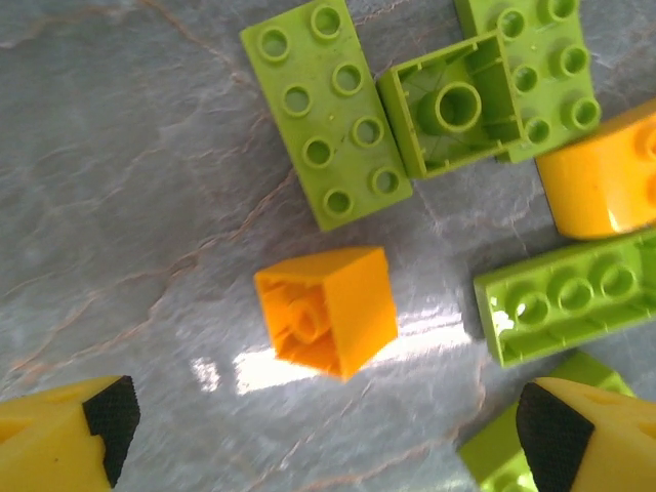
the small orange brick at (328, 306) distance from fingertips ... 2.6 centimeters
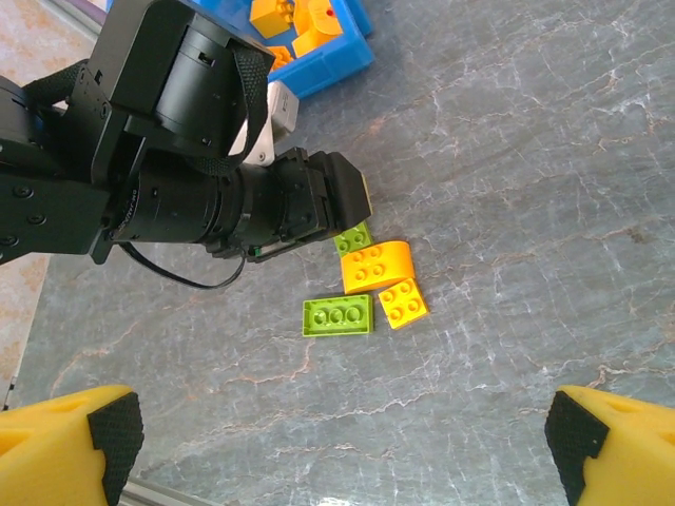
the orange arched brick distance from fingertips ... 24.9 centimeters
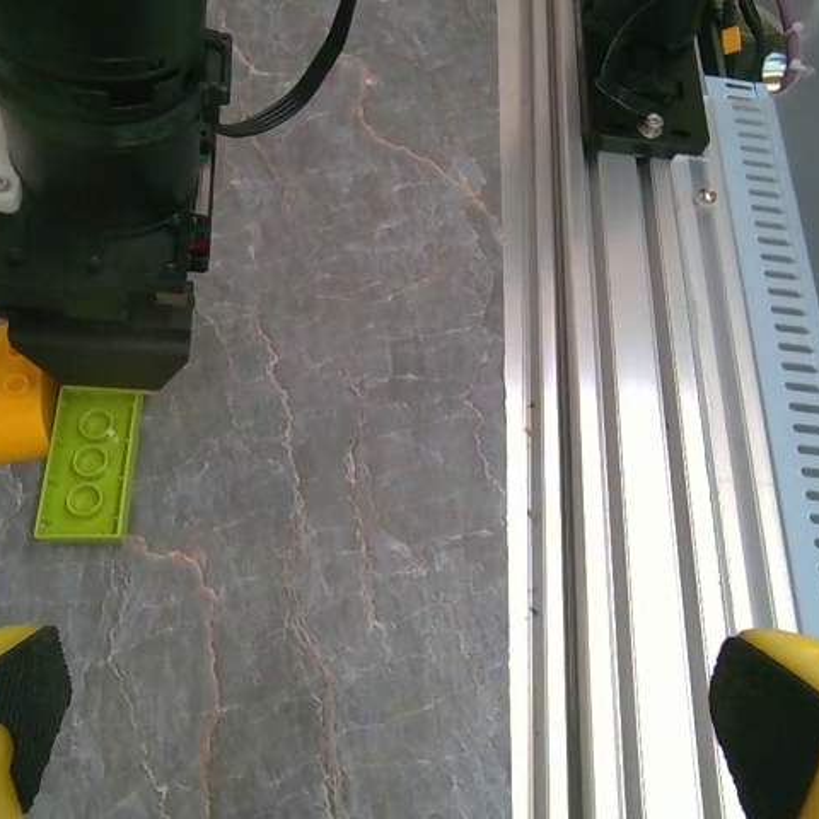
the flat green plate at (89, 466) distance from fingertips ... 21.1 centimeters
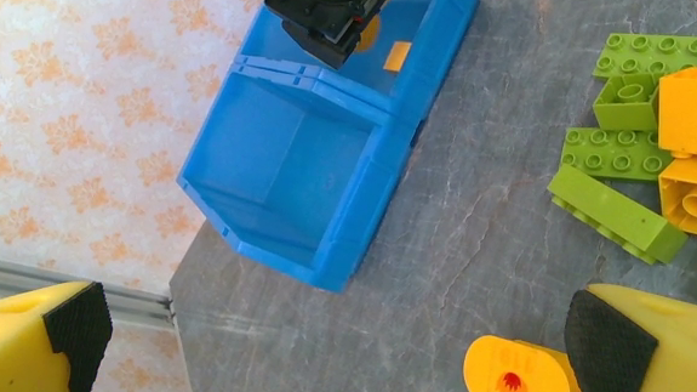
the orange brick at (696, 152) distance from fingertips ... 23.0 centimeters
